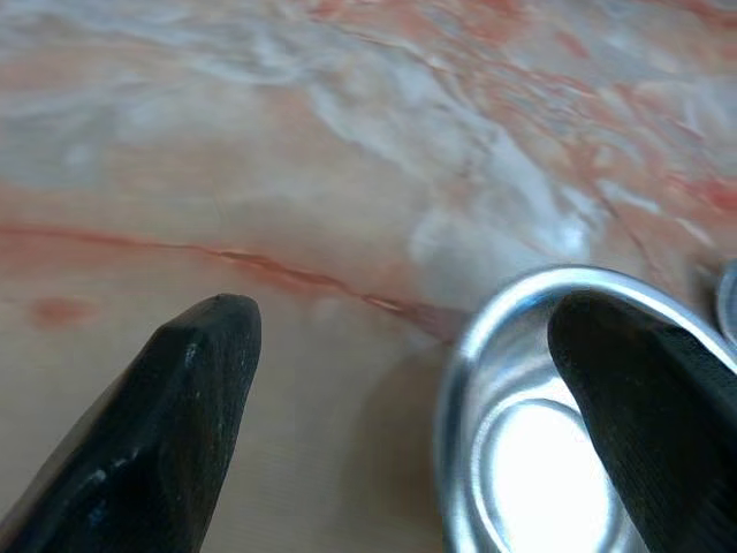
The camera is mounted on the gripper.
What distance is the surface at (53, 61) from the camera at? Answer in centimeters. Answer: 17.1
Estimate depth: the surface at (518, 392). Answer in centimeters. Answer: 15.9
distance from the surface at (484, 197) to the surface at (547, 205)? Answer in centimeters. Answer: 3.4
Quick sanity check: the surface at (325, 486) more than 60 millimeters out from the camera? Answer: Yes
